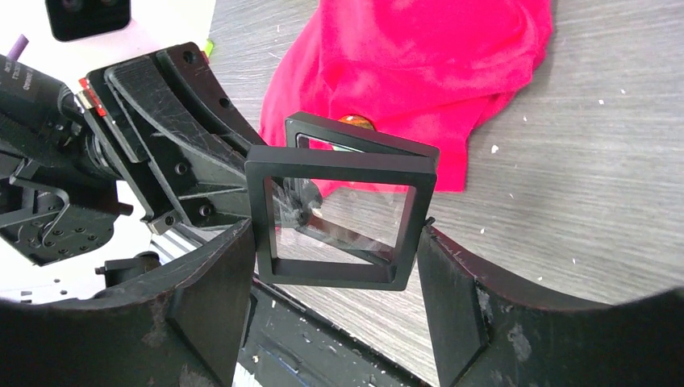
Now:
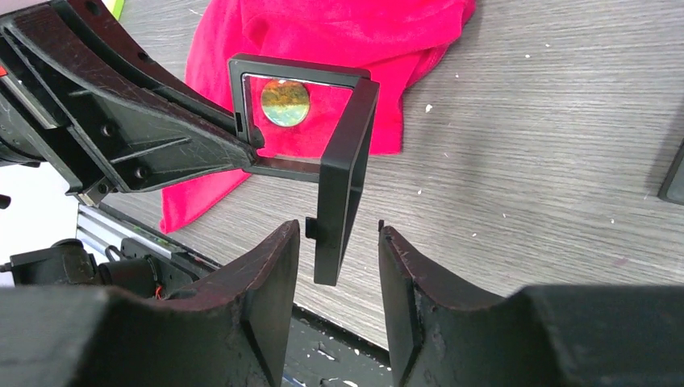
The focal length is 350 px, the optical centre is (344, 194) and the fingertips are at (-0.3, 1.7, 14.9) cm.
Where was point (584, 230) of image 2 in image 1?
[667, 284]
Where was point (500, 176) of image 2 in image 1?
[570, 221]
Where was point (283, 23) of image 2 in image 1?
[358, 68]
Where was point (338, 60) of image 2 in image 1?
[409, 102]
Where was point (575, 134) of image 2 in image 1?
[656, 181]
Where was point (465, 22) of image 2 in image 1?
[535, 69]
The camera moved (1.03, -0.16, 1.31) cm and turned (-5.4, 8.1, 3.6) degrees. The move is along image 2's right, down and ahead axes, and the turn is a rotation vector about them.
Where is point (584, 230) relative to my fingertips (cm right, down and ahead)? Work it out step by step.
In image 1: (667, 284)
Lens distortion: small
Without the rotation = (667, 284) rotated by (5.4, -8.1, -3.6) degrees = (585, 225)
Shift in y = 225 - 230 = -5 px, too small to triangulate
Depth ~ 20.1 cm
Right of the camera ~ 14.0 cm
Down from the camera ~ 2.1 cm
From the fingertips = (right, down, depth) - fingertips = (14.0, 2.1, 20.1) - (-0.3, 1.7, 14.9) = (14.3, 0.4, 5.2) cm
If I closed now, would that point be between the fingertips? no
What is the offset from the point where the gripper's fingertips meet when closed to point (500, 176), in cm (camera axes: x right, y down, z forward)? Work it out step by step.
In image 1: (570, 221)
Lens distortion: small
Without the rotation = (570, 221) rotated by (5.4, -8.1, -3.6) degrees = (505, 175)
Shift in x = 505 - 500 = 5 px, too small to triangulate
Depth ~ 22.8 cm
Right of the camera = (x - centre x) * depth / focal length = (500 - 344) * 22.8 / 350 = 10.2 cm
Down from the camera = (y - centre y) * depth / focal length = (176 - 194) * 22.8 / 350 = -1.2 cm
From the fingertips = (right, down, depth) - fingertips = (10.2, -1.2, 22.8) - (-0.3, 1.7, 14.9) = (10.5, -2.9, 7.9) cm
If I closed now, would that point be between the fingertips? no
